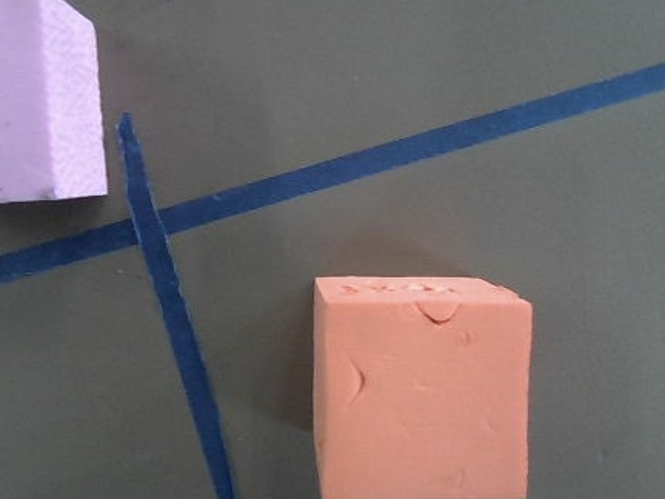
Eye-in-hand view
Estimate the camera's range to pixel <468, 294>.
8.4 inches.
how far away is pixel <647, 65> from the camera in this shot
10.1 inches.
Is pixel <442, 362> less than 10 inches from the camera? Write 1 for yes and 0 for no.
1
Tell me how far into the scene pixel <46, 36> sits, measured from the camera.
7.5 inches.
